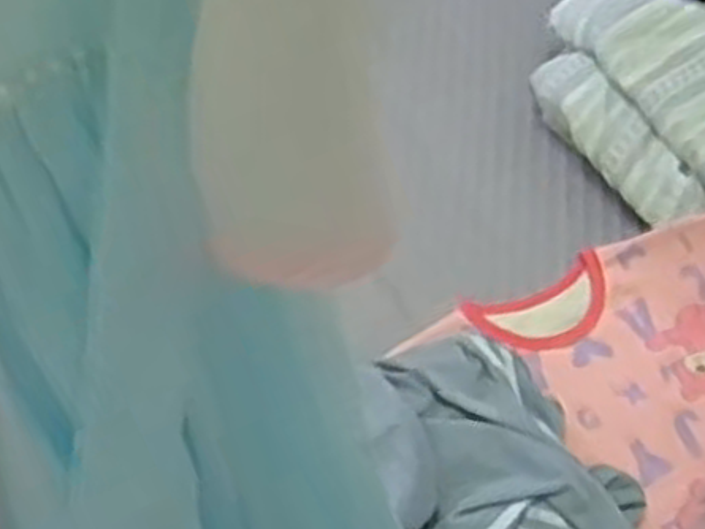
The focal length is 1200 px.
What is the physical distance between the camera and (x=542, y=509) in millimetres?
1004

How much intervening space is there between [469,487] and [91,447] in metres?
0.715

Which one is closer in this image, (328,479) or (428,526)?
(328,479)

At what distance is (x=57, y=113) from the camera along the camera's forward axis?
0.888 ft

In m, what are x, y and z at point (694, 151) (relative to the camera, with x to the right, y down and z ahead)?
(0.341, -0.111, 1.187)

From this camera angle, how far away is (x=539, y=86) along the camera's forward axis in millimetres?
1264

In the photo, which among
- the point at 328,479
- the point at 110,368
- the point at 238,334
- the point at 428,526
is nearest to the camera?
the point at 110,368

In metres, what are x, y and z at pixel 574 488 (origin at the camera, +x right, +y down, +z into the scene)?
(0.190, 0.192, 1.003)

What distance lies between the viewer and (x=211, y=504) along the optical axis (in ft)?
1.399

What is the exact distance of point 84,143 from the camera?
0.277 m

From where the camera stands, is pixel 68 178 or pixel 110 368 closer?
pixel 68 178

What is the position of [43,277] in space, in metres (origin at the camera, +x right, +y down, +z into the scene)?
(-0.074, 0.004, 0.295)

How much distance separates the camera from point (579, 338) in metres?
1.177

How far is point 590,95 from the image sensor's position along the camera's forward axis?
4.003ft

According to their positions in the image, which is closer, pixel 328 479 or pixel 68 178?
pixel 68 178

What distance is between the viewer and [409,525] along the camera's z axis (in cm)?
101.2

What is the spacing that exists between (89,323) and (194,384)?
0.059 metres

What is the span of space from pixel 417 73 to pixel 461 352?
320 millimetres

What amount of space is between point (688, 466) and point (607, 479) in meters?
0.097

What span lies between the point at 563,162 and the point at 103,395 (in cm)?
100.6

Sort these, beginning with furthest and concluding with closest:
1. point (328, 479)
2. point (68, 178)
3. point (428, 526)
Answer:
point (428, 526)
point (328, 479)
point (68, 178)

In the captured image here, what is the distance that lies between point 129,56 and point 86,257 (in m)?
0.054

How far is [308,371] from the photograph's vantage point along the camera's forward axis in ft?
1.355
